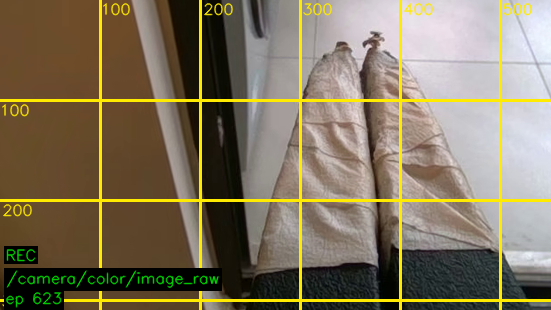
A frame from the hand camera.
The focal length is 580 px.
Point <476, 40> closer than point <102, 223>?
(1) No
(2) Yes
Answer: 1
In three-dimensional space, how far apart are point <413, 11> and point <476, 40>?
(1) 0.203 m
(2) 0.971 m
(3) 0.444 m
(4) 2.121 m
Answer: 1
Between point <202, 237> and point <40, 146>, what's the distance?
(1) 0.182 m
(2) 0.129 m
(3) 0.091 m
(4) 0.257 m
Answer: 4
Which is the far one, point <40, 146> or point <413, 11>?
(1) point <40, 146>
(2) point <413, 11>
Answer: 2
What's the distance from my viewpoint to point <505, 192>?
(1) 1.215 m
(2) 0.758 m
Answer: 1
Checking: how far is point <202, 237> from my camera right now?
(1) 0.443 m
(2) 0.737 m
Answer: 2
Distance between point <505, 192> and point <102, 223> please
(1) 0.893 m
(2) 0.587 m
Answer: 1
